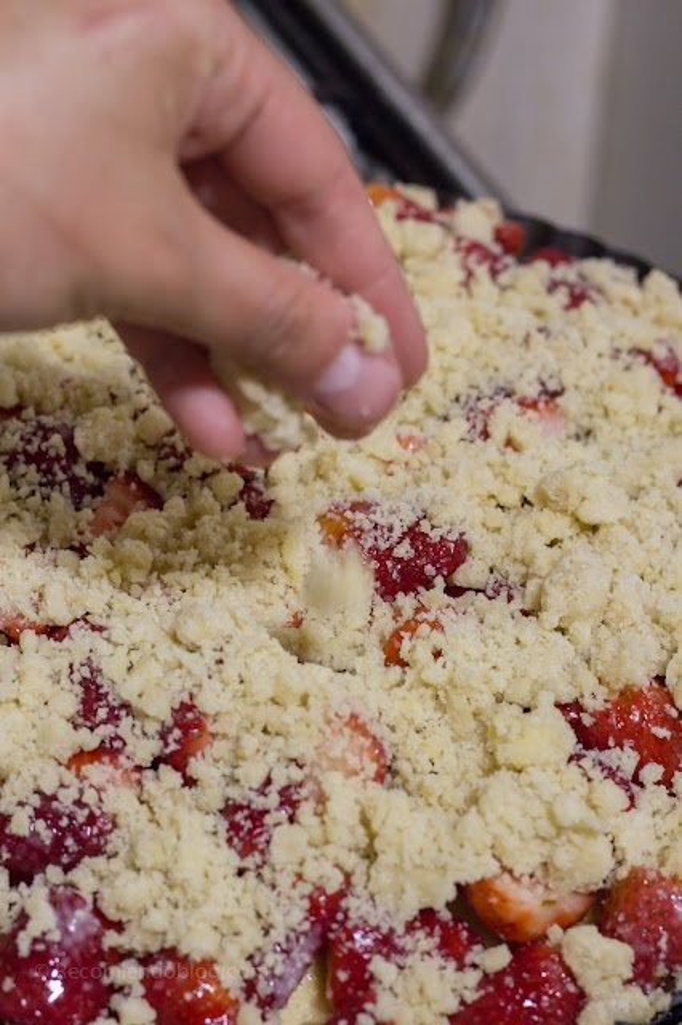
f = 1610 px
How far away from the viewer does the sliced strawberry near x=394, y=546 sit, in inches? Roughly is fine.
12

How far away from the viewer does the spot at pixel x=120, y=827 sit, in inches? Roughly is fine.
11

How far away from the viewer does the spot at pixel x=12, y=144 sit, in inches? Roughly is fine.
8

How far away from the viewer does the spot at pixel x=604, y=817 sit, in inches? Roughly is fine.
11

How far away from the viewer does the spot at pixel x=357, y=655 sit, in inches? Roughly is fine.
12

